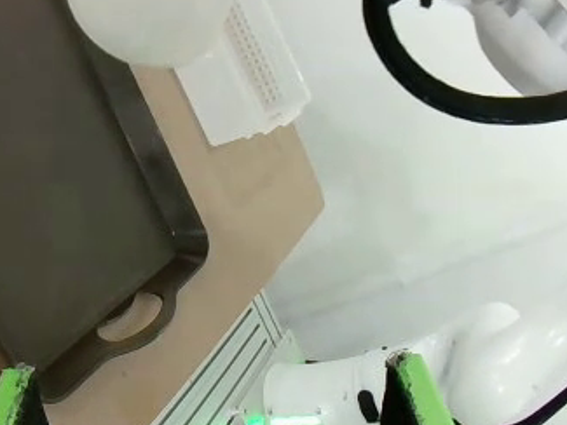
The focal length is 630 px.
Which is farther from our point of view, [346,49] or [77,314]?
[346,49]

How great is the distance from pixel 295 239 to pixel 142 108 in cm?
36.7

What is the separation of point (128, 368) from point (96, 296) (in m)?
0.068

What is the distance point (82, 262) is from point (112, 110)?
0.169 meters

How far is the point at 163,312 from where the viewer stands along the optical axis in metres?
0.519

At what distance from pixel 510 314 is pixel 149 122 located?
582mm

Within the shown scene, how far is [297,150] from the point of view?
3.333 feet

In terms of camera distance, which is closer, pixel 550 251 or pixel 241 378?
pixel 241 378

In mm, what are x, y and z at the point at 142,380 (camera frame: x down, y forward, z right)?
(146, 524, -119)

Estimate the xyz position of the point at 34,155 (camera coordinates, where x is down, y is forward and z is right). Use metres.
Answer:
(-0.045, 0.479, -0.199)

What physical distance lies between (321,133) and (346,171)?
125 millimetres

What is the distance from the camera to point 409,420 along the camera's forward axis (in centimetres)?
12.0

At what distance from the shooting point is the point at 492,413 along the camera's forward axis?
2.493ft

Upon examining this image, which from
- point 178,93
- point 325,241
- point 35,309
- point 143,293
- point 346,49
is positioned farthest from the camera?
point 325,241

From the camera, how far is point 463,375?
2.649ft

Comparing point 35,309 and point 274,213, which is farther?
point 274,213

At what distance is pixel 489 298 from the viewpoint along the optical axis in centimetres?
173.4

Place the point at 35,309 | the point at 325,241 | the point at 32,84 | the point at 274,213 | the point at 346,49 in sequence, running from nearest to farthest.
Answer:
1. the point at 35,309
2. the point at 32,84
3. the point at 274,213
4. the point at 346,49
5. the point at 325,241

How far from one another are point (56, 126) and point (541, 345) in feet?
2.108

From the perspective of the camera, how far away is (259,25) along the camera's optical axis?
0.886 metres

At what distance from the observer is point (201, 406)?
827 millimetres

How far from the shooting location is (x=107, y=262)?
524 mm

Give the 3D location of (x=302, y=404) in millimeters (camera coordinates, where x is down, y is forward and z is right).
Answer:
(290, 929, 34)
